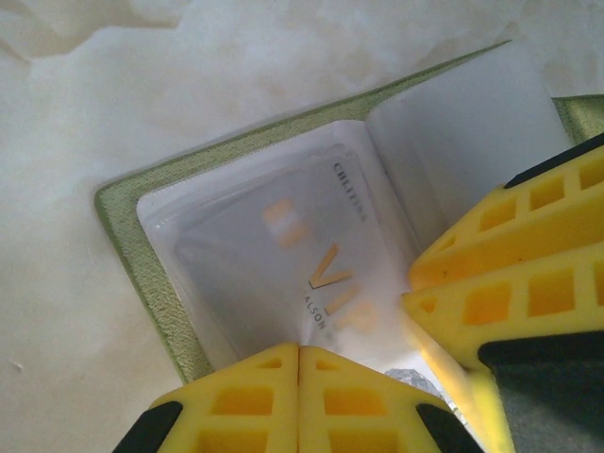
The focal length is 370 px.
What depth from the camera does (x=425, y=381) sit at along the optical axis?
11.1 centimetres

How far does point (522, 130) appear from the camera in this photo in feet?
0.452

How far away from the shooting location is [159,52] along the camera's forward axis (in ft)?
0.302

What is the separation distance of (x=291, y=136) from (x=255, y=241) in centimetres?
3.1

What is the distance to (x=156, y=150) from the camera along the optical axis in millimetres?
91

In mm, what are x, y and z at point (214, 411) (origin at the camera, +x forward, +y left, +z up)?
(64, 14, -32)

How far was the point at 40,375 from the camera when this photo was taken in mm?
79

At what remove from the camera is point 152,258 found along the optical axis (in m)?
0.088

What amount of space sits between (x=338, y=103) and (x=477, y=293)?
66 mm

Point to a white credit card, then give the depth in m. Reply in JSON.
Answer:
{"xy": [283, 263], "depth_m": 0.098}

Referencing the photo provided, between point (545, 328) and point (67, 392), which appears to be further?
point (67, 392)

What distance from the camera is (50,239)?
0.265 ft

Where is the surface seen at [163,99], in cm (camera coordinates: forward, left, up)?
(9.2, 3.3, 3.2)

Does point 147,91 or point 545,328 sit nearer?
point 545,328

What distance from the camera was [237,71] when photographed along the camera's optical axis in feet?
0.328

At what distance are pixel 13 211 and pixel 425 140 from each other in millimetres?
114

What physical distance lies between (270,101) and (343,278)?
0.053 metres

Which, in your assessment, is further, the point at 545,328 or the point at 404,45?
the point at 404,45
